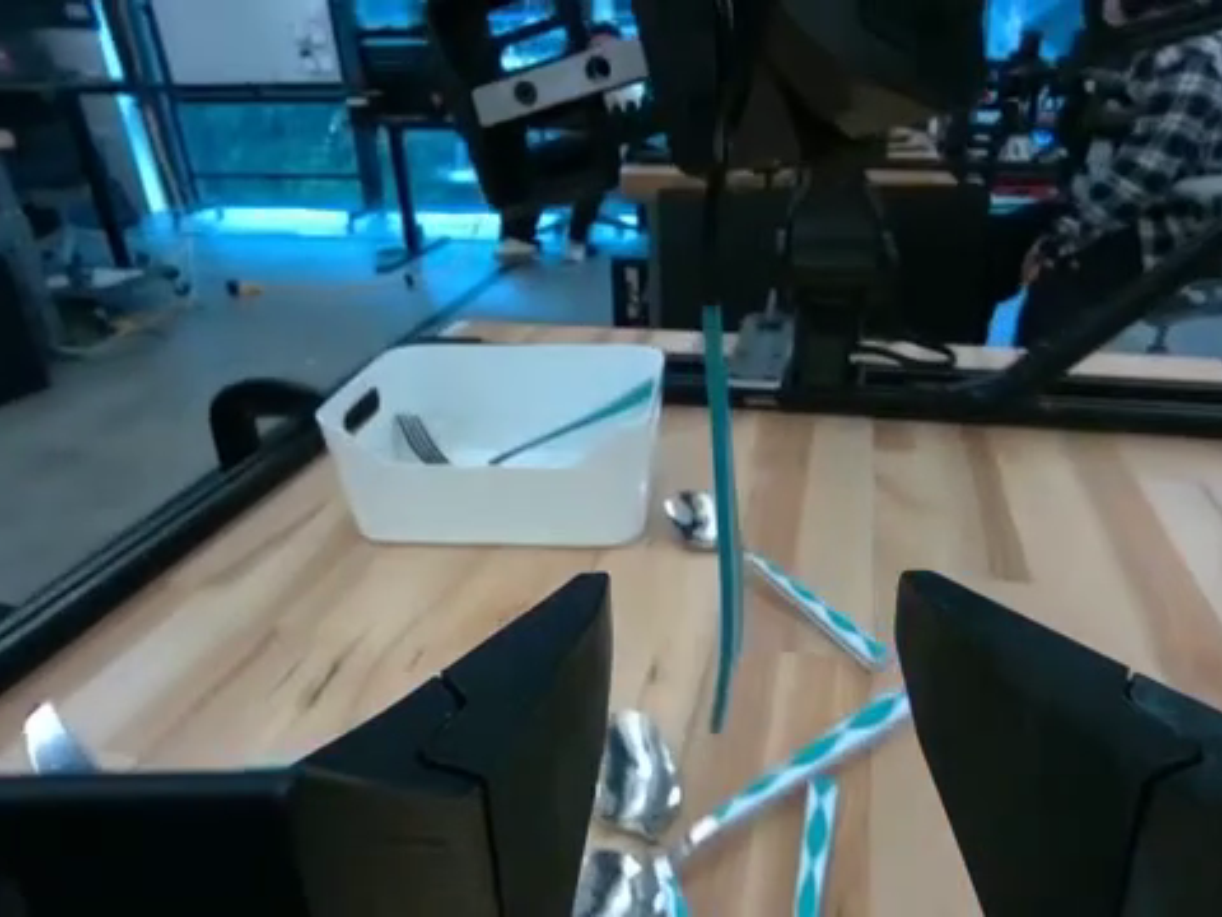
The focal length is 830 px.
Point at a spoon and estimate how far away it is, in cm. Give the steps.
Pixel: (635, 801)
Edges: (631, 834), (653, 721)
Span in pixels = √((653 - 631)² + (834 - 721)²) = 115 px
Physical span ≈ 4.4 cm
Depth = focal length × physical span / span in pixels = 830 × 4.4 / 115 = 31.8 cm
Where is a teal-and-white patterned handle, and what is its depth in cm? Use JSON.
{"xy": [833, 622], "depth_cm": 41.7}
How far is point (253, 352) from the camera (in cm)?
318.9
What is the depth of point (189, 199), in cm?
458.7
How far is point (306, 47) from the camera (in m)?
4.252
